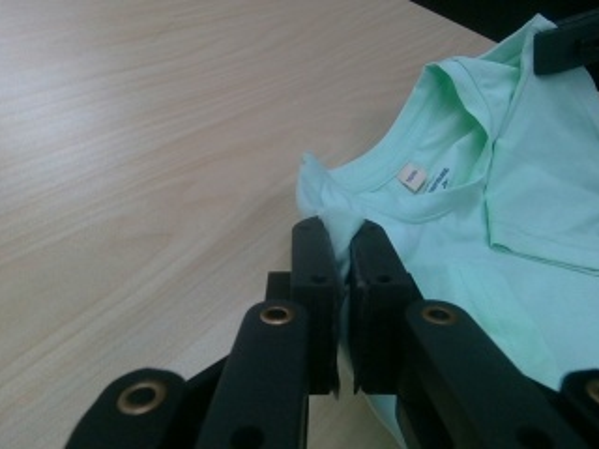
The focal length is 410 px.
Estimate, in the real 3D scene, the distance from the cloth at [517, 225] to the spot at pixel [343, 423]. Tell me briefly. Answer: Estimated: 153mm.
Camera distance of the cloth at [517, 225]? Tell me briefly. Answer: About 230mm.
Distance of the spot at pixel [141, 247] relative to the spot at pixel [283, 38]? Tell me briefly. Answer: 244mm or so.
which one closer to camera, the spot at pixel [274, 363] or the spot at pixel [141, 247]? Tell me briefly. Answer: The spot at pixel [274, 363] is nearer the lens.
